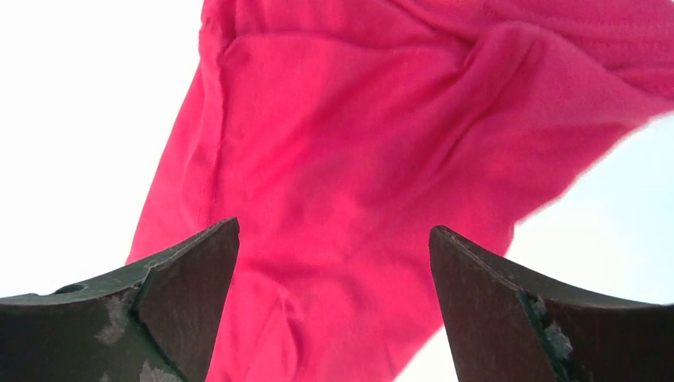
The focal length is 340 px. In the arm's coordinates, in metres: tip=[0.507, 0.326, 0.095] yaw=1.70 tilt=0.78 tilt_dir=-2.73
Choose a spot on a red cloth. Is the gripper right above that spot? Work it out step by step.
Red cloth: pixel (334, 159)
Going straight down, the gripper lands at: (362, 206)
Error right in the image ≈ -0.017 m
Error up in the image ≈ 0.028 m
Image right, in the arm's axes = (cos(yaw), sin(yaw)) = (cos(1.70), sin(1.70)) = (-0.129, 0.992)
Image up, in the arm's axes = (-sin(yaw), cos(yaw)) = (-0.992, -0.129)
Move = error right × image right + error up × image up = -0.017 × (-0.129, 0.992) + 0.028 × (-0.992, -0.129) = (-0.026, -0.020) m
New position = tip + move = (0.507, 0.326) + (-0.026, -0.020) = (0.481, 0.306) m
Length of the move = √((-0.026)² + (-0.020)²) = 0.033 m
Lined up (within 0.02 m)? 0.033 ≥ 0.02, so no
